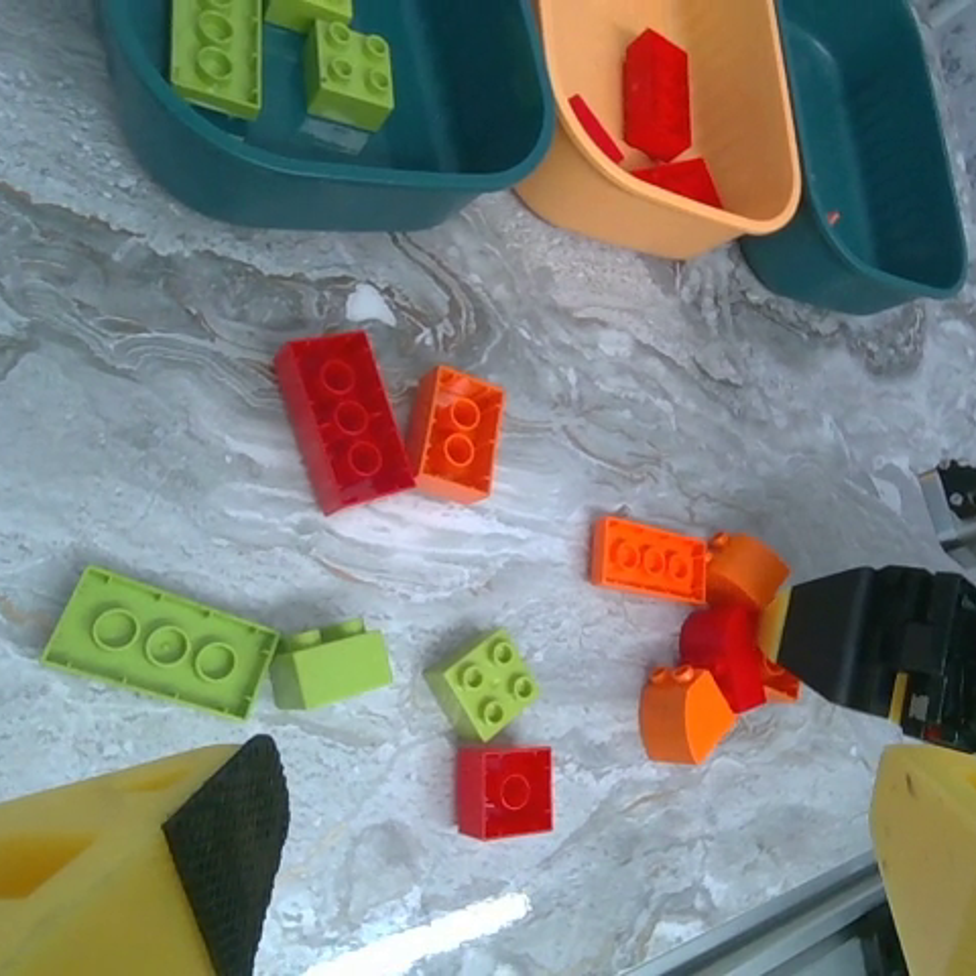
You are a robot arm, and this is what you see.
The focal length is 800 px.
Lengthwise, the lime green brick located at [133, 635] comes in at around 6.3 cm.
Lengthwise, the untouched red lego located at [332, 387] comes in at around 6.3 cm.
Of the orange tub and the lime green brick located at [133, 635], the camera is closer to the lime green brick.
The real-world width of the lime green brick located at [133, 635] is close to 3.1 cm.
The untouched red lego located at [332, 387] has a width of 3.6 cm.
